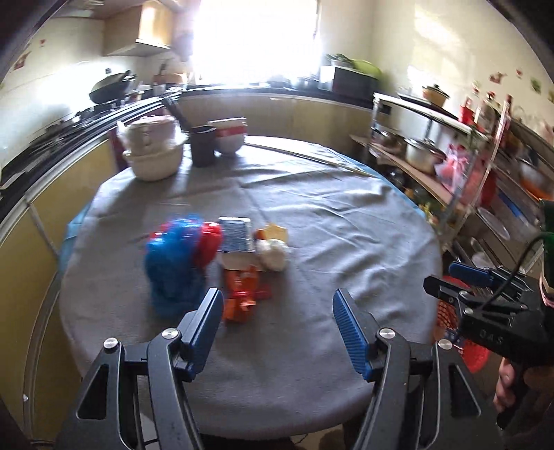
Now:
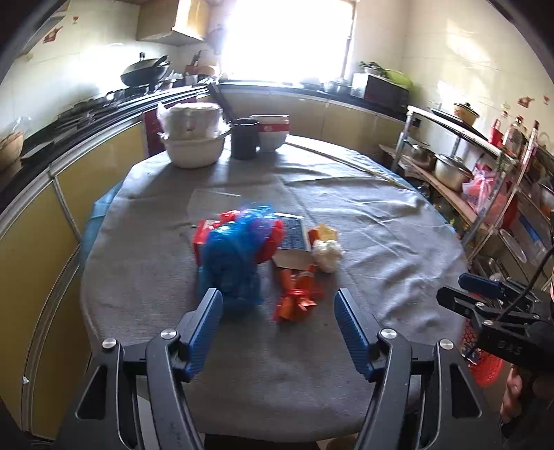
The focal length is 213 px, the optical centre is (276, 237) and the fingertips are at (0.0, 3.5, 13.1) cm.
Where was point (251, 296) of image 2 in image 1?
[193, 300]
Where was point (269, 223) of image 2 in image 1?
[199, 230]
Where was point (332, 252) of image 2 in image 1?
[275, 251]
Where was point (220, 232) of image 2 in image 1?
[153, 244]
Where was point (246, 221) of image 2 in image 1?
[176, 230]
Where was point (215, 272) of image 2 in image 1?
[158, 280]
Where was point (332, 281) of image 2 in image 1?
[283, 279]
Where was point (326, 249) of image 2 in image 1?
[269, 248]
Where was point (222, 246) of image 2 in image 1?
[156, 256]
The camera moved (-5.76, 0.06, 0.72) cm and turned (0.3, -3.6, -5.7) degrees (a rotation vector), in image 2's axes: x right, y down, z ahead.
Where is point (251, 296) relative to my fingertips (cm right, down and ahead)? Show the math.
Match in image 1: (193, 300)
Lens distortion: too large to triangulate
Depth ≈ 21.3 cm
Right of the camera ≈ -2.6 cm
Down from the camera ≈ 6.1 cm
Offset = (right, down, depth) − fingertips = (-2.6, 6.1, 21.3) − (0.0, 3.5, 13.1) = (-2.6, 2.6, 8.2) cm
Between the fingers? no
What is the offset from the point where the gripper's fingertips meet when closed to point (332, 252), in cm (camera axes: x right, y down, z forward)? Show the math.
Match in image 1: (275, 251)
Lens distortion: small
With the camera's turn undone = (275, 251) rotated by (-0.3, 3.6, 5.7) degrees = (287, 253)
Parallax in x = 287 − 332 = -45 px
Pixels from centre = 287 − 276 = 11 px
Depth = (focal length × move right − pixels from centre × move ahead) / parallax = (213 × (-5.76) − 11 × 0.72) / (-45) = (-1226.88 − 7.92) / (-45) = -1234.8 / (-45) = 27.4 cm
Right of the camera ≈ 7.4 cm
Down from the camera ≈ 2.0 cm
Offset = (right, down, depth) − fingertips = (7.4, 2.0, 27.4) − (0.0, 3.5, 13.1) = (7.4, -1.5, 14.3) cm
Between the fingers? no
